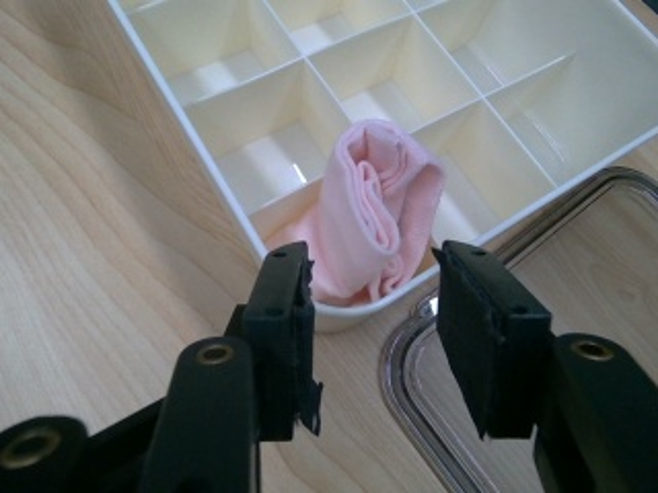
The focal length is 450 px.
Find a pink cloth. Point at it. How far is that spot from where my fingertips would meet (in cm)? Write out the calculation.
Where the fingertips would meet: pixel (371, 272), depth ≈ 11.2 cm
Pink cloth: pixel (364, 226), depth ≈ 16.0 cm
Forward = object depth − fingertip depth = 16.0 − 11.2 = 4.8 cm
Right of the fingertips ≈ 0.1 cm
Down from the fingertips ≈ -1.3 cm
Distance = √(forward² + right² + down²) = √(4.8² + 0.1² + (-1.3)²) = 5.0 cm
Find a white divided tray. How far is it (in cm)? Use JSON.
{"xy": [531, 87], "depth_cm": 23.2}
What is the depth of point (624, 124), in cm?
21.9
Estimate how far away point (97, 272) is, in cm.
21.0
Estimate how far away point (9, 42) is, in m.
0.247
